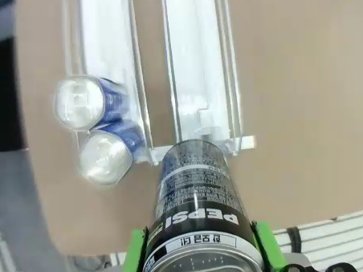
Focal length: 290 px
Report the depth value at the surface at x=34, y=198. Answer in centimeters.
133.8 centimeters
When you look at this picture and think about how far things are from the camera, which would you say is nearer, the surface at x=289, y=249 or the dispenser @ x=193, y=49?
the dispenser @ x=193, y=49
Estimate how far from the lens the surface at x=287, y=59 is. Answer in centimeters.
38.3 centimeters
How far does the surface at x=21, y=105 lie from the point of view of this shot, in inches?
15.2 inches
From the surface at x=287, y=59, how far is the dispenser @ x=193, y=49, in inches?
5.3 inches
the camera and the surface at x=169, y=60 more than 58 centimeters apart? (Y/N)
N
